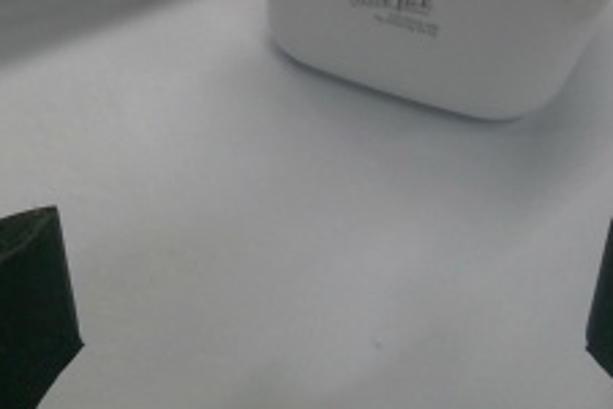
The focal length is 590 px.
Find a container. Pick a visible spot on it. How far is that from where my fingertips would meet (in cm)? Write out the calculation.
Where the fingertips would meet: at (344, 261), depth ≈ 11.2 cm
Container: at (450, 12), depth ≈ 16.7 cm
Ahead = object depth - fingertip depth = 16.7 - 11.2 = 5.5 cm
Right of the fingertips ≈ 3.5 cm
Down from the fingertips ≈ -7.0 cm
Total distance = √(ahead² + right² + down²) = √(5.5² + 3.5² + (-7.0)²) = 9.6 cm
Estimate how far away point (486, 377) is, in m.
0.145
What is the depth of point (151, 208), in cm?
17.1
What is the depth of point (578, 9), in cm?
15.8
